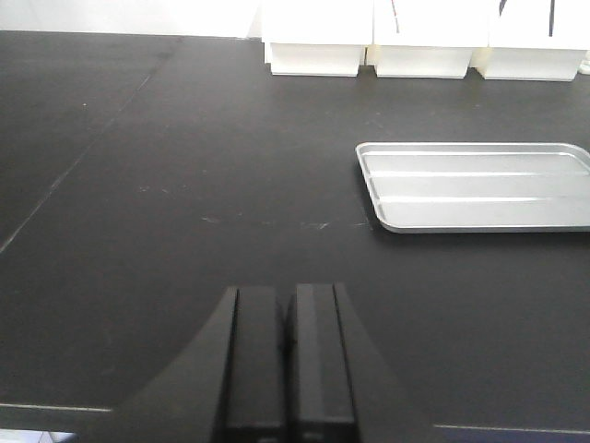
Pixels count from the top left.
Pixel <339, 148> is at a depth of 48.3 centimeters.
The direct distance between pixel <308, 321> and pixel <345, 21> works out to 60.2 centimeters.
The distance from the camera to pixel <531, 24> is 70.6 centimeters.
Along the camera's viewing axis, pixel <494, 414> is 23.9 centimeters out.
